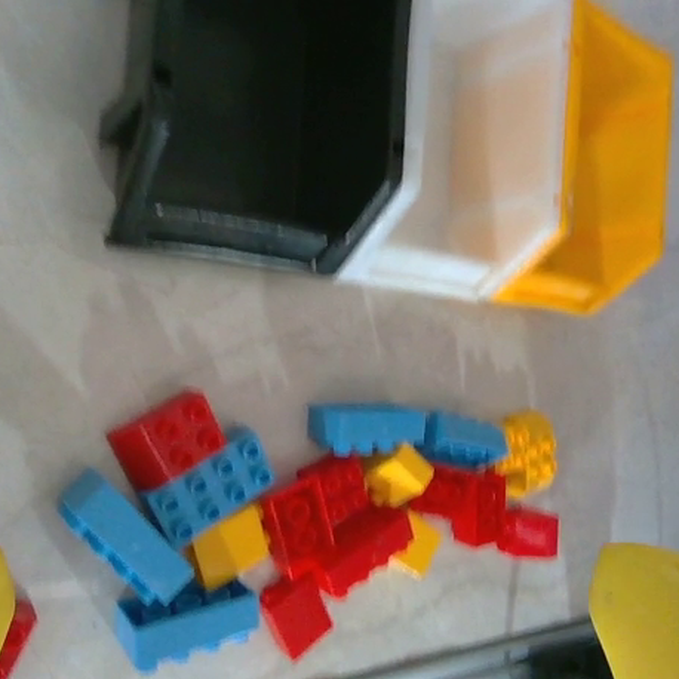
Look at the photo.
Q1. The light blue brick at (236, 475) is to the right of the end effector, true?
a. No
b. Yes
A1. a.

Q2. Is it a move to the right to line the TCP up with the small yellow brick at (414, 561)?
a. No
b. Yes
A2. b.

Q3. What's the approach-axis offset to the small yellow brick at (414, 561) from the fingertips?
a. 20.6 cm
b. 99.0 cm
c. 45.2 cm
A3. a.

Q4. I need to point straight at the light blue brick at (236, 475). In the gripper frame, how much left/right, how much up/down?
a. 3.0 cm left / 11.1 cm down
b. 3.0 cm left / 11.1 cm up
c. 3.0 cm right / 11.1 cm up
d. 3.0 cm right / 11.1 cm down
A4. a.

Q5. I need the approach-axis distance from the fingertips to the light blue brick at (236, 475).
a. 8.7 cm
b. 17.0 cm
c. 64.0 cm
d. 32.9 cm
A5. b.

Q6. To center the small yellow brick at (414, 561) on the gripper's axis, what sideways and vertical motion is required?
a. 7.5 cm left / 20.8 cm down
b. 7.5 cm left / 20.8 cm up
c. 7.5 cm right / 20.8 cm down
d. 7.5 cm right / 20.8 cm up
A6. c.

